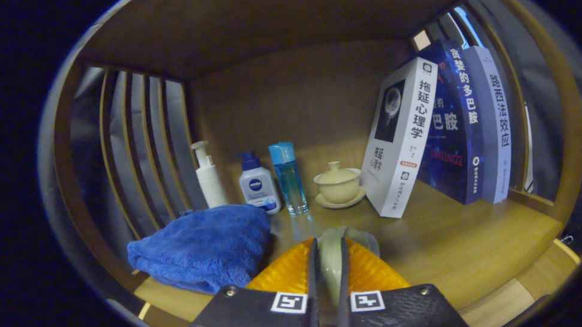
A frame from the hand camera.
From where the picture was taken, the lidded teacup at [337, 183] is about 28.4 cm away.
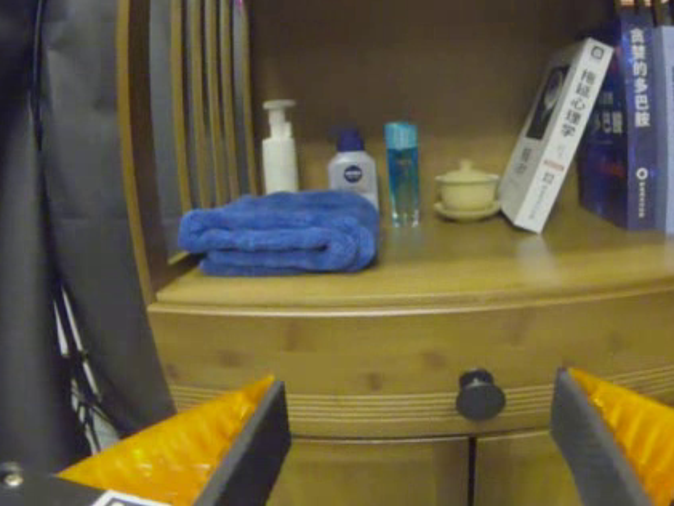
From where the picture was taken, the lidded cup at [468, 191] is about 61.1 cm away.
